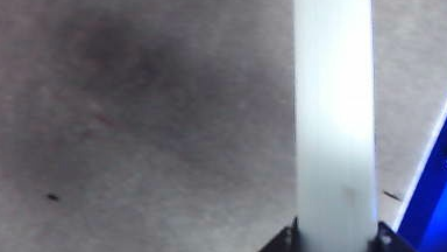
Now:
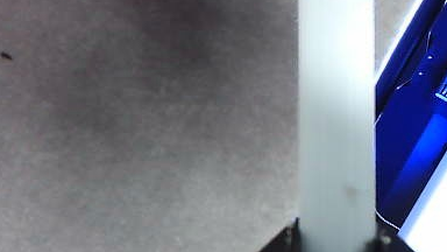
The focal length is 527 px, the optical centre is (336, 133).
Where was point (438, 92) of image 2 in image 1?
out of view
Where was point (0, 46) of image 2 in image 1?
[48, 184]
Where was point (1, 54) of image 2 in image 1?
[49, 192]
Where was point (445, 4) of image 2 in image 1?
hidden
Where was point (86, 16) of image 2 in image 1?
[131, 149]
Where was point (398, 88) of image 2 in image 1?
hidden
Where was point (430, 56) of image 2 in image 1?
hidden
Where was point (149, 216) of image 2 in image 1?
out of view
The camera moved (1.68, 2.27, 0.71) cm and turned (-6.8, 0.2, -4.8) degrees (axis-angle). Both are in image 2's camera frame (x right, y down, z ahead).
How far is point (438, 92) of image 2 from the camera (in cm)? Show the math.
In image 1: out of view, so can't triangulate
Estimated depth ≈ 84.3 cm
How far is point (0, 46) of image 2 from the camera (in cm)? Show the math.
In image 1: (48, 184)
Lens distortion: small
Without the rotation = (48, 184) rotated by (6.8, -0.2, 4.8) degrees = (45, 97)
Shift in y = 97 − 46 = 51 px
Pixels from centre = 97 − 133 = -36 px
Depth = (focal length × move down − pixels from centre × move ahead) ÷ shift = (527 × 2.27 − (-36) × 0.71) ÷ 51 = (1196.29 − (-25.56)) ÷ 51 = 1221.85 ÷ 51 = 24.0 cm
